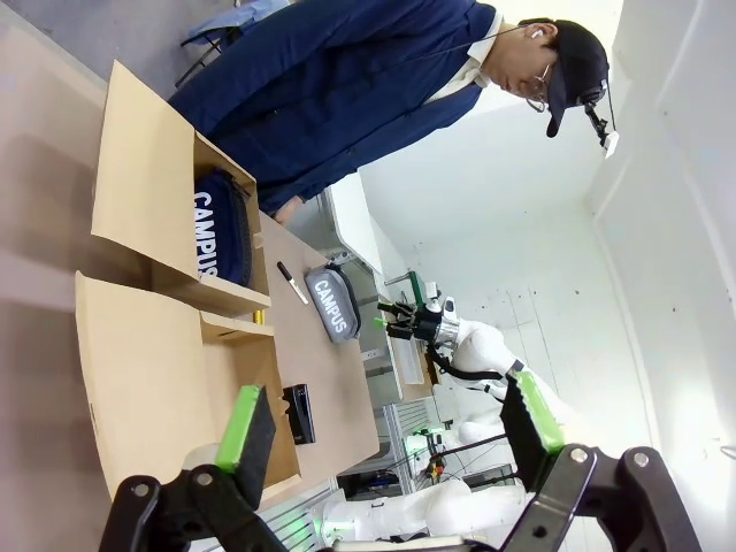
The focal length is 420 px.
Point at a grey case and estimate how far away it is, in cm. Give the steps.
Position in the image: (330, 290)
Edges: (318, 311), (353, 295)
Size in the image = √((353 − 318)² + (311 − 295)²) = 38 px
True size ≈ 10.2 cm
Distance = focal length × true size / size in the image = 420 × 10.2 / 38 = 112.7 cm
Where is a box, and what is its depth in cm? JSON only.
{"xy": [154, 154], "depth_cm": 43.8}
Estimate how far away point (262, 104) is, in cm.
74.2
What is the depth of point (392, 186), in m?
3.073
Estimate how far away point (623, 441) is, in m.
2.943
